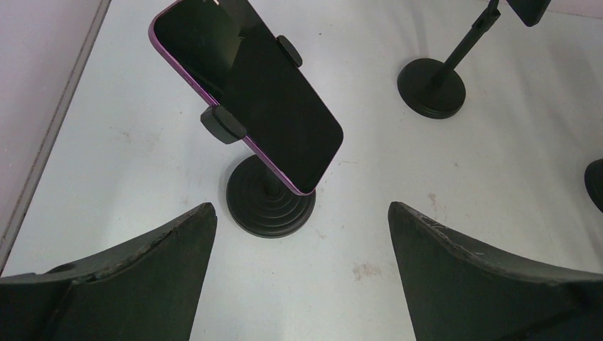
> To close the horizontal gap between the phone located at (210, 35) and the gripper by moving only the phone, should it be shifted left or right?
Right
> Would the phone survive a crop that discards everything to the right of the gripper?
Yes
